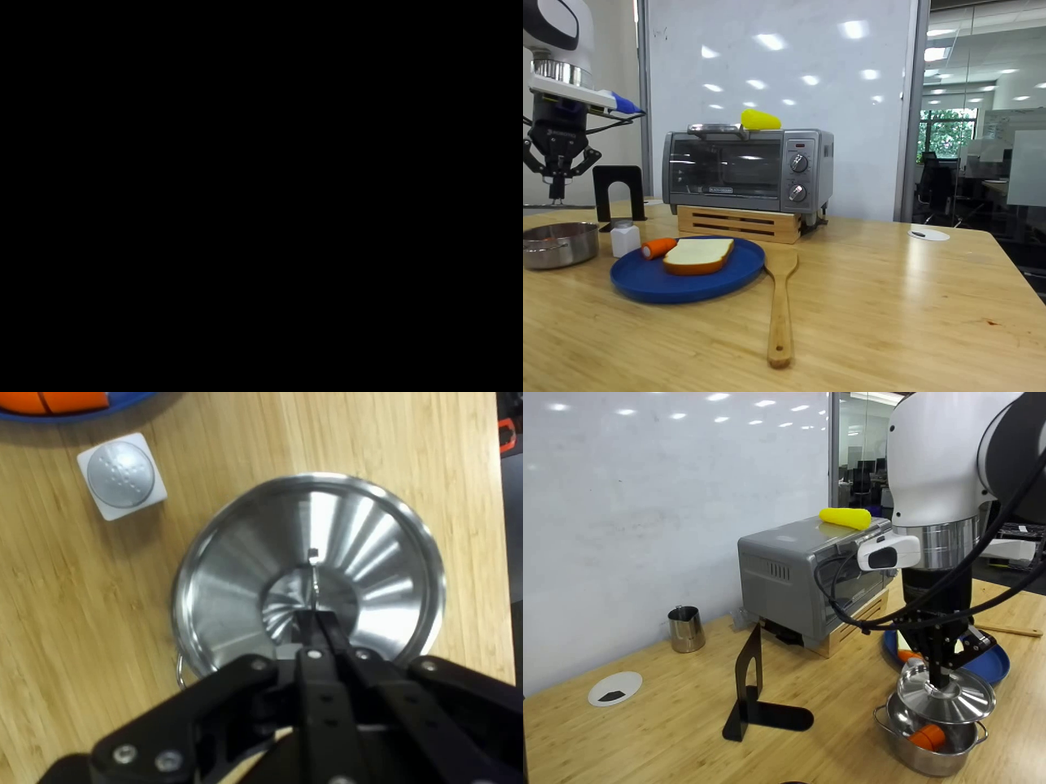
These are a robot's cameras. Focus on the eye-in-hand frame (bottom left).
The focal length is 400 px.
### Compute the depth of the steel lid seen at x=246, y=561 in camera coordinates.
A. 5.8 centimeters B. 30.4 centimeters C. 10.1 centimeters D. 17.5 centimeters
D

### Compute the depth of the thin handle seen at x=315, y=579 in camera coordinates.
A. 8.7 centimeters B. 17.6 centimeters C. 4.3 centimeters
B

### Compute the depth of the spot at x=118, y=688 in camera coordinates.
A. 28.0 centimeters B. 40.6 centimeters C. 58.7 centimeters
A

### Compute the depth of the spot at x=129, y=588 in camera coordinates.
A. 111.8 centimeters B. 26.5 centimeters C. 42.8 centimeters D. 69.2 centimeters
B

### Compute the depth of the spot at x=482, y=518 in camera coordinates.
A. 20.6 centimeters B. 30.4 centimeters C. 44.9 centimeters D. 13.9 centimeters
B

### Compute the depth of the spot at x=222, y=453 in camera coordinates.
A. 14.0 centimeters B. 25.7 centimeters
B

